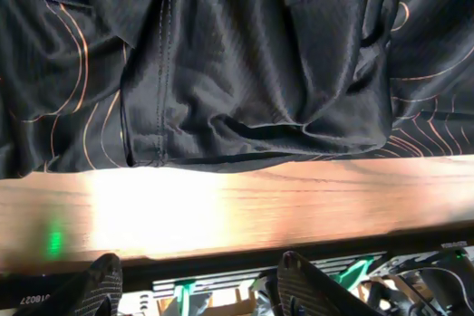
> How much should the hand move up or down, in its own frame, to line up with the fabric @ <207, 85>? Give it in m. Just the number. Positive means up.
0.044
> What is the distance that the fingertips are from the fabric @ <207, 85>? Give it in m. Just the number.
0.086
